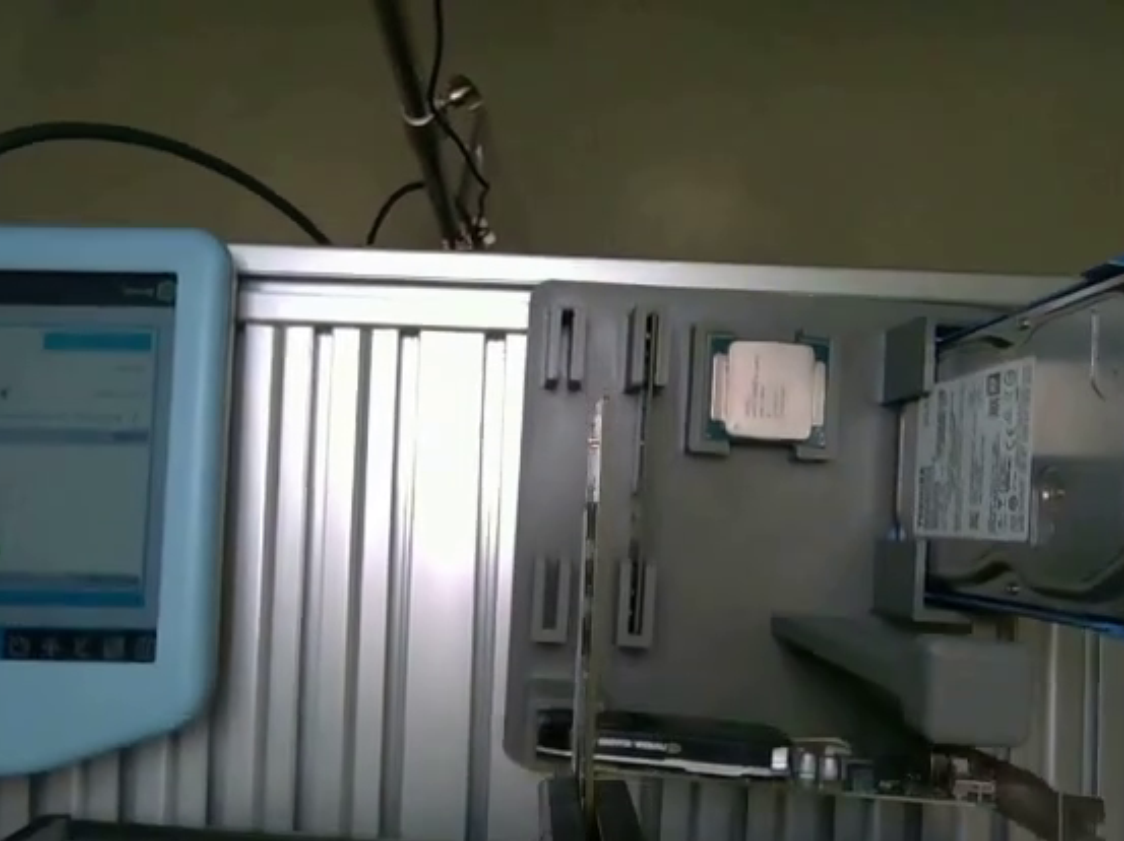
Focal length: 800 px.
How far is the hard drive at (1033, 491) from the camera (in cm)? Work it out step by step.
Physical size ≈ 10.3 cm
Edge pixels: (1033, 307), (1033, 614)
Size in pixels = 614 − 307 = 307 px
Distance = focal length × physical size / size in pixels = 800 × 10.3 / 307 = 26.8 cm
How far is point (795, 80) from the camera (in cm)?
125.5
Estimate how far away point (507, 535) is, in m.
0.368
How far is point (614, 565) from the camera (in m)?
0.353
